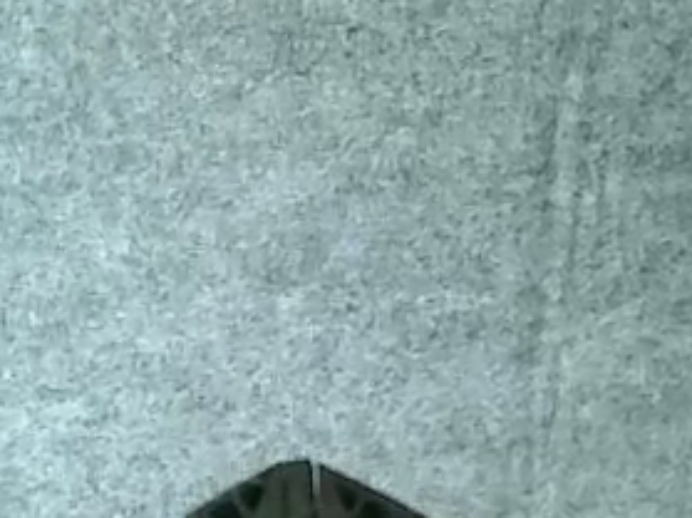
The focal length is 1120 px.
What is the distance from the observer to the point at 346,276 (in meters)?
0.270

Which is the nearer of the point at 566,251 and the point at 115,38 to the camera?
the point at 566,251

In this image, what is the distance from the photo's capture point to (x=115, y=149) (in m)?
0.289

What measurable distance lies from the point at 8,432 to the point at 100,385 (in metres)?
0.030

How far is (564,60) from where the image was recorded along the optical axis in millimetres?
256

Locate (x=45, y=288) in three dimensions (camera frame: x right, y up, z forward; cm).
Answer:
(-7.8, -0.8, 29.4)

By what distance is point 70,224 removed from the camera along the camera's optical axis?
11.51 inches

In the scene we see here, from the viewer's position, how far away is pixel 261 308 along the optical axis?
276mm

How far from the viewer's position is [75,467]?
0.290m

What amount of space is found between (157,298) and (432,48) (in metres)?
0.093

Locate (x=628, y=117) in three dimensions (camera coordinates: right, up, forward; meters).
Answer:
(0.064, 0.032, 0.252)

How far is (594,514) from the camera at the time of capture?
0.823 ft

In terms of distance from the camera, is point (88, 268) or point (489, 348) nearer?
point (489, 348)

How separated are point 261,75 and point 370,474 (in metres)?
0.101

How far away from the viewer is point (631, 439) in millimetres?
249

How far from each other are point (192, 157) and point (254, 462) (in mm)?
78

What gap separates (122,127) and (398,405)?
100 mm

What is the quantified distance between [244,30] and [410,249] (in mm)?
69

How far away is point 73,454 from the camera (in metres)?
0.290

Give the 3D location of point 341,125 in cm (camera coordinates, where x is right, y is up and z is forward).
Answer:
(-0.1, 3.2, 27.2)

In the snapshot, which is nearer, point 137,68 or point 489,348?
point 489,348
